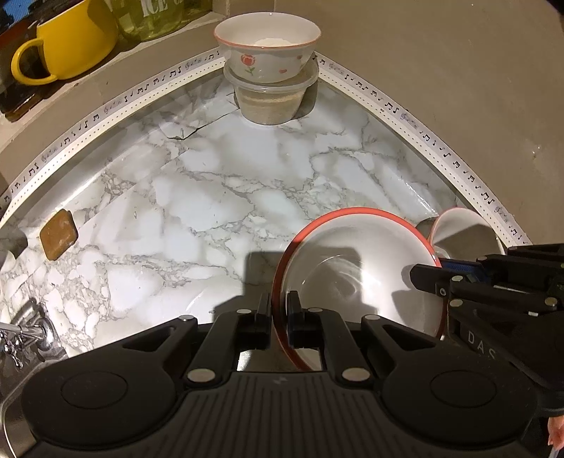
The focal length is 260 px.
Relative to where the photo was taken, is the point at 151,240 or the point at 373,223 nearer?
the point at 373,223

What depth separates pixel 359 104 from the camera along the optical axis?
0.923ft

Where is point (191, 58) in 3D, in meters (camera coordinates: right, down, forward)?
(-0.111, -0.222, 0.265)

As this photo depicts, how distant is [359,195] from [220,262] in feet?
0.552

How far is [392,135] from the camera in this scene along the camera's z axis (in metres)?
0.274

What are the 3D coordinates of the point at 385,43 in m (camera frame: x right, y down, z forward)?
(0.115, -0.205, 0.211)

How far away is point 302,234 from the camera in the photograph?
158 mm

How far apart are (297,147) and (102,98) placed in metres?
0.246

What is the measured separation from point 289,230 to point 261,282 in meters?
0.061

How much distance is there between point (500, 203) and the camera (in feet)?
0.709

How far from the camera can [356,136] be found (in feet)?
1.045

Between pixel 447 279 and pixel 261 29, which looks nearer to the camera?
pixel 447 279

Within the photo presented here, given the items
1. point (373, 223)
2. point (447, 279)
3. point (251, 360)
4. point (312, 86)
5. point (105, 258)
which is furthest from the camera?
point (312, 86)

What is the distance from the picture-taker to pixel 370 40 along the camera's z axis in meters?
0.221

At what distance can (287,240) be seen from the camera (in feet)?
0.851

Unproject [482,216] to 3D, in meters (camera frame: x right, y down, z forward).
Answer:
(0.227, -0.019, 0.228)

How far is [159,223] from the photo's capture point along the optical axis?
0.256m

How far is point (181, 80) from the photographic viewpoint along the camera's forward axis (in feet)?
0.900

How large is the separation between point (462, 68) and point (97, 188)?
0.423 meters

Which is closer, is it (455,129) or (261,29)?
(455,129)

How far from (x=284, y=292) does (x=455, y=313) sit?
0.313ft

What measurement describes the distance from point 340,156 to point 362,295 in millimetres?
184

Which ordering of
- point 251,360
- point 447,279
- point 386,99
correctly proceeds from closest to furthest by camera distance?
point 447,279, point 251,360, point 386,99
